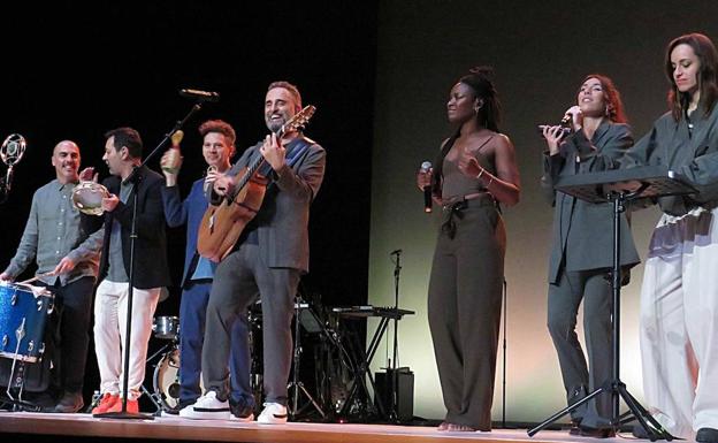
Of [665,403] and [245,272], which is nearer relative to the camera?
[665,403]

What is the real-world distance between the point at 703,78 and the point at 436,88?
15.5ft

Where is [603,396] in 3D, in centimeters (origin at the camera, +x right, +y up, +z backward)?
(103, -74, -437)

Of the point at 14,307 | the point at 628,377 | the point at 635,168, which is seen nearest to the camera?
the point at 635,168

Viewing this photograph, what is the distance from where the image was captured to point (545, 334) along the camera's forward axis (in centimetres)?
795

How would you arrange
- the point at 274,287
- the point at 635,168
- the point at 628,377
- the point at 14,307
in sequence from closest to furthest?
the point at 635,168 → the point at 274,287 → the point at 14,307 → the point at 628,377

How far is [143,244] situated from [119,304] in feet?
1.24

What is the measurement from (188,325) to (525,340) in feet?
10.4

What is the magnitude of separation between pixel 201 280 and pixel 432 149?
321cm

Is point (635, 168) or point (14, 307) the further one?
point (14, 307)

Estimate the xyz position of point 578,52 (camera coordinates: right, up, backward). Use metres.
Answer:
(1.68, 1.29, -7.90)

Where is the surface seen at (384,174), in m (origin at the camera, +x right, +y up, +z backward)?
(0.22, 0.40, -8.66)

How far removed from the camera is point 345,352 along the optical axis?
7.80m

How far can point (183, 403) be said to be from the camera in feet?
18.6

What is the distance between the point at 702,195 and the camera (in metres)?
3.71

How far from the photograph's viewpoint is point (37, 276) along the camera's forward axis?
6457 millimetres

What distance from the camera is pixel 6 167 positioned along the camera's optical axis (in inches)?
312

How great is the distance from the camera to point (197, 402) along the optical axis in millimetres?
5020

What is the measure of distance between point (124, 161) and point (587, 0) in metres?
3.82

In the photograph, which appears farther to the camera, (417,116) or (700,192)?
(417,116)

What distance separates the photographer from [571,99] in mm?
7867

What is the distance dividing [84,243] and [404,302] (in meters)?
3.08

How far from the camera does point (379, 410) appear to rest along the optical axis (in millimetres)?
7648
